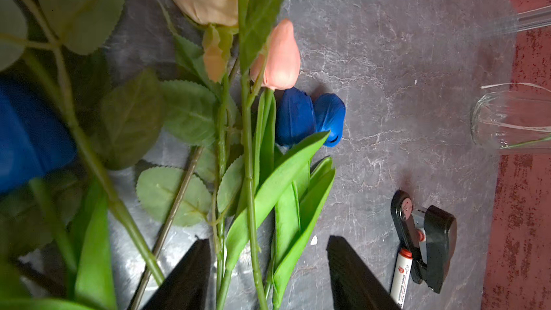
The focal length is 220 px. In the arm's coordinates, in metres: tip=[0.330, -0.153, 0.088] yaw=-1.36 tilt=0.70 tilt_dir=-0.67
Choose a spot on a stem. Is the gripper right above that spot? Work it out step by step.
Stem: at (167, 225)
Going straight down, the gripper lands at: (218, 200)
Offset right in the image ≈ -0.030 m
Offset up in the image ≈ -0.012 m
Image right, in the arm's axes = (cos(yaw), sin(yaw)) = (cos(-1.36), sin(-1.36)) = (0.209, -0.978)
Image up, in the arm's axes = (-sin(yaw), cos(yaw)) = (0.978, 0.209)
Move = offset right × image right + offset up × image up = -0.030 × (0.209, -0.978) + (-0.012) × (0.978, 0.209) = (-0.018, 0.027) m
Target = tip + move = (0.330, -0.153) + (-0.018, 0.027) = (0.312, -0.126) m
Length of the move = √((-0.018)² + 0.027²) = 0.032 m
Lined up (within 0.02 m)? 0.032 ≥ 0.02, so no
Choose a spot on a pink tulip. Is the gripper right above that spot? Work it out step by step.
Pink tulip: at (284, 55)
Going straight down, the gripper lands at: (218, 200)
Offset right in the image ≈ 0.039 m
Offset up in the image ≈ 0.091 m
Image right, in the arm's axes = (cos(yaw), sin(yaw)) = (cos(-1.36), sin(-1.36)) = (0.209, -0.978)
Image up, in the arm's axes = (-sin(yaw), cos(yaw)) = (0.978, 0.209)
Move = offset right × image right + offset up × image up = 0.039 × (0.209, -0.978) + 0.091 × (0.978, 0.209) = (0.097, -0.019) m
Target = tip + move = (0.330, -0.153) + (0.097, -0.019) = (0.427, -0.172) m
Length of the move = √(0.097² + (-0.019)²) = 0.099 m
Lined up (within 0.02 m)? 0.099 ≥ 0.02, so no
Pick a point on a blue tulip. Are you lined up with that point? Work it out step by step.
Blue tulip: at (330, 110)
Going straight down, the gripper lands at: (218, 200)
Offset right in the image ≈ 0.091 m
Offset up in the image ≈ 0.056 m
Image right, in the arm's axes = (cos(yaw), sin(yaw)) = (cos(-1.36), sin(-1.36)) = (0.209, -0.978)
Image up, in the arm's axes = (-sin(yaw), cos(yaw)) = (0.978, 0.209)
Move = offset right × image right + offset up × image up = 0.091 × (0.209, -0.978) + 0.056 × (0.978, 0.209) = (0.074, -0.077) m
Target = tip + move = (0.330, -0.153) + (0.074, -0.077) = (0.404, -0.230) m
Length of the move = √(0.074² + (-0.077)²) = 0.107 m
Lined up (within 0.02 m)? 0.107 ≥ 0.02, so no
